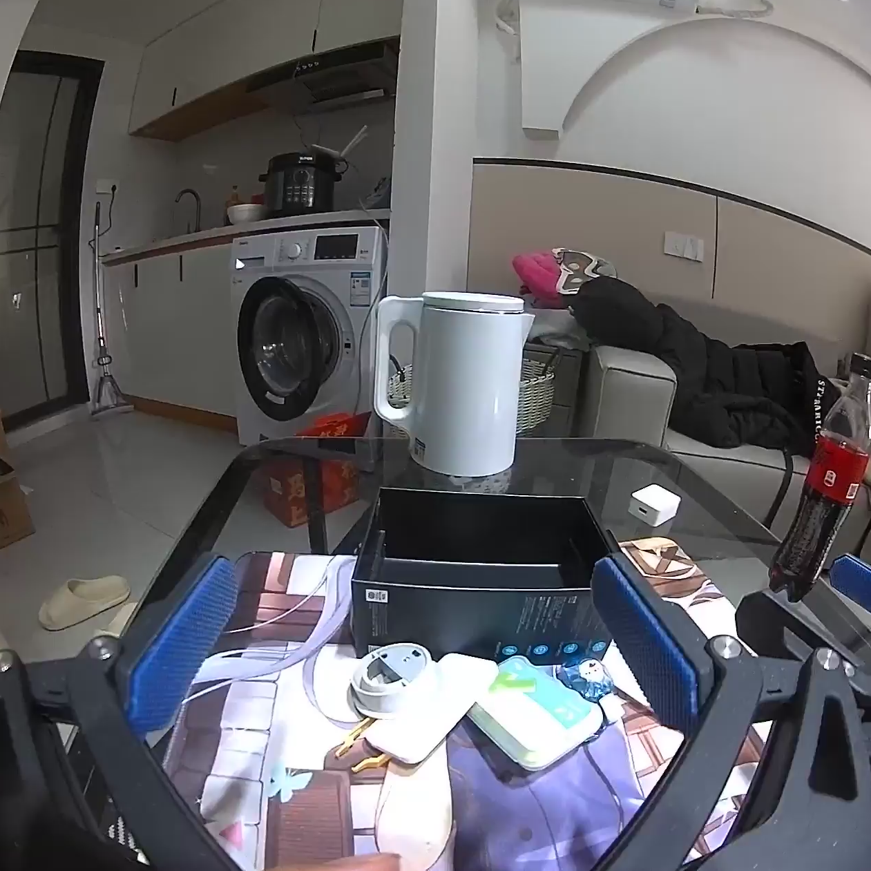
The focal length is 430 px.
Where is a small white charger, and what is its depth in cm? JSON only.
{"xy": [653, 504], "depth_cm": 42.8}
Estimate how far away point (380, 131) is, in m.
1.589
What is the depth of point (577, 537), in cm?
33.1
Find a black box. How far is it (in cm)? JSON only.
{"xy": [488, 576], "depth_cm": 34.3}
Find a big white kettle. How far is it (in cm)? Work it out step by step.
Position in the image: (458, 417)
Endpoints: (440, 473), (456, 292)
Size in the image = √((456 − 440)² + (473 − 292)²) = 182 px
Actual size ≈ 22.5 cm
Depth = focal length × actual size ÷ size in the image = 430 × 22.5 ÷ 182 = 53.2 cm
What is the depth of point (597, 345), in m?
1.160
